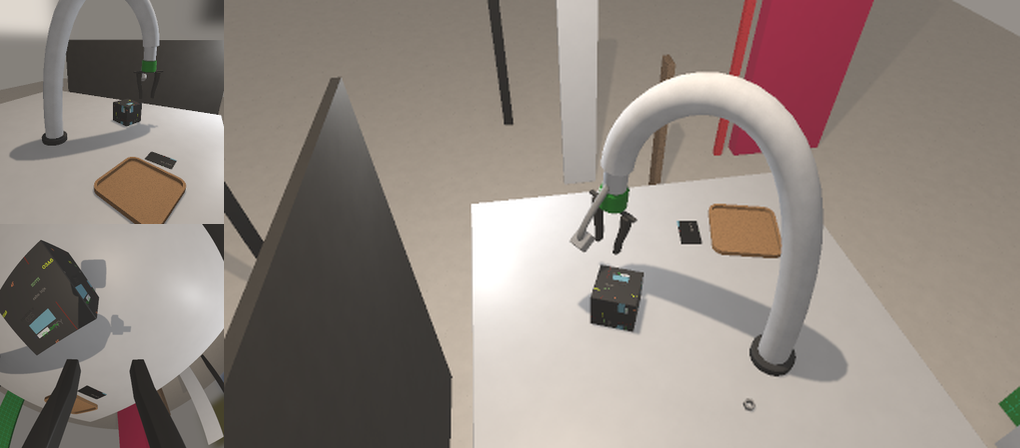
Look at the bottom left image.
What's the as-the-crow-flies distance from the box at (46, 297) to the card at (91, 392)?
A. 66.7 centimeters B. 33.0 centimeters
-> B. 33.0 centimeters
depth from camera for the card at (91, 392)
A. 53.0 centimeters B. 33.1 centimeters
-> B. 33.1 centimeters
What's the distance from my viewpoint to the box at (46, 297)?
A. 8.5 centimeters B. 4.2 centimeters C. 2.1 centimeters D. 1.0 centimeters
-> A. 8.5 centimeters
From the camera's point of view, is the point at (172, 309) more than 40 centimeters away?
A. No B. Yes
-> A. No
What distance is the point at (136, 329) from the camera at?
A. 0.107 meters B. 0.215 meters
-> B. 0.215 meters
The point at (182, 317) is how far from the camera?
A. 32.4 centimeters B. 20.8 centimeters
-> B. 20.8 centimeters
